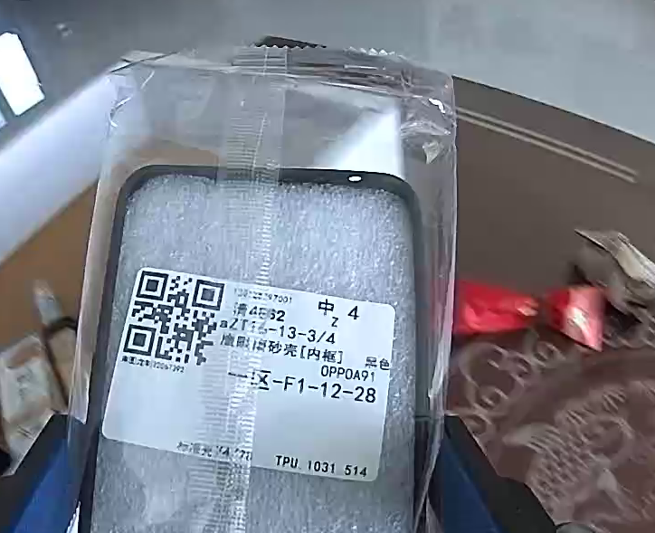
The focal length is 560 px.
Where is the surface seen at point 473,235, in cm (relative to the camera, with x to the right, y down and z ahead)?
(12.0, -2.5, 44.5)

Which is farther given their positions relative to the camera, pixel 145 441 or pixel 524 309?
pixel 524 309

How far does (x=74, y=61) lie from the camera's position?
219.3 cm

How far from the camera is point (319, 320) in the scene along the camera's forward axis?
116 millimetres

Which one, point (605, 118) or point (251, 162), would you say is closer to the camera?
point (251, 162)

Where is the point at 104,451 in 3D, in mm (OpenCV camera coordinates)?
(-45, 38, 102)

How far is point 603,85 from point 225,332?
69.62 inches

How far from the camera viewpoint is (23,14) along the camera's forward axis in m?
2.988

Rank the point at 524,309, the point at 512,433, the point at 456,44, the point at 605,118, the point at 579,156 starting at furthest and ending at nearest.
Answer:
the point at 456,44 → the point at 605,118 → the point at 579,156 → the point at 524,309 → the point at 512,433

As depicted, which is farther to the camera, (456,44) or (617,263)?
(456,44)

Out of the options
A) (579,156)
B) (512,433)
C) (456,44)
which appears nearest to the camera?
(512,433)

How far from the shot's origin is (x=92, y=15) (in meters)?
2.608

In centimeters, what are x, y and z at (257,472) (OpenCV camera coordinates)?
(-1.3, 4.1, 10.5)

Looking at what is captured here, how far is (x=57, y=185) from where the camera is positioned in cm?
50.1

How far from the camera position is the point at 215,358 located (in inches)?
4.37

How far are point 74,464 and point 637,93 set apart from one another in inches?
71.49

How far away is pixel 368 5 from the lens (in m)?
2.086

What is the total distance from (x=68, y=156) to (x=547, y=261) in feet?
1.480

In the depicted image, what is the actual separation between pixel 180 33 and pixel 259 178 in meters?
2.366

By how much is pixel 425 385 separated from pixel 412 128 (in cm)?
6.2

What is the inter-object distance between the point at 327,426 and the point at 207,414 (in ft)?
0.080

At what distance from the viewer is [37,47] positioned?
2.452m

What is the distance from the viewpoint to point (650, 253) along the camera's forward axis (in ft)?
1.338
